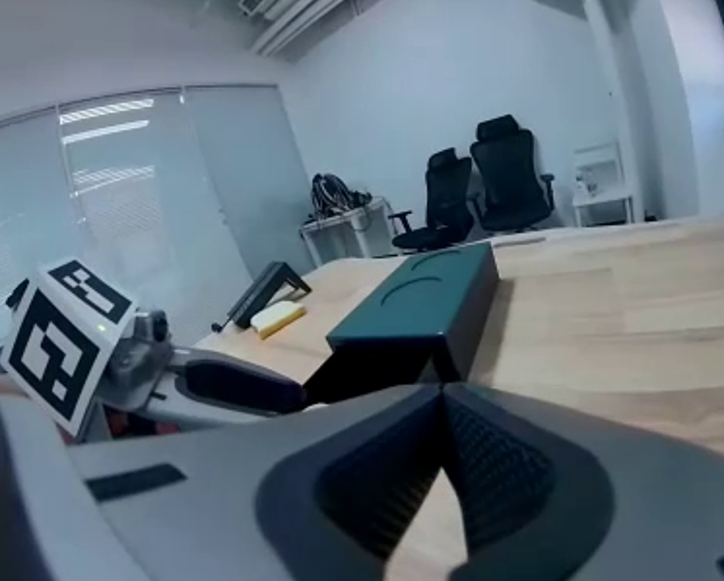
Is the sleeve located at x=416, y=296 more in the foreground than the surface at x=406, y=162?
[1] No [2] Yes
2
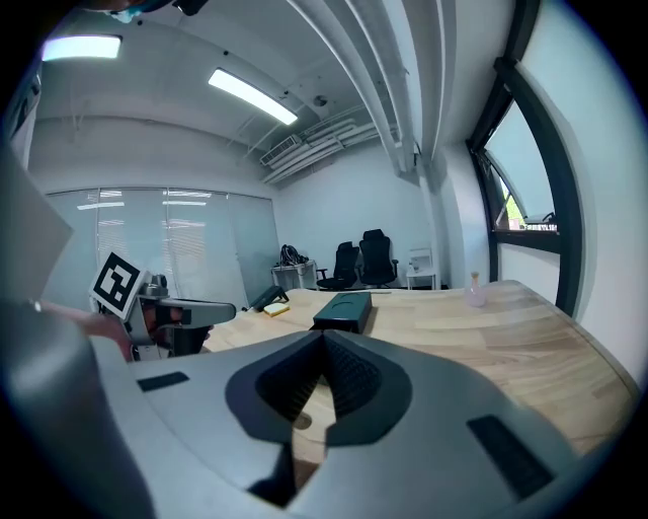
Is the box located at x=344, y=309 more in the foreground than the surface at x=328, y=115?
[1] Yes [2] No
1
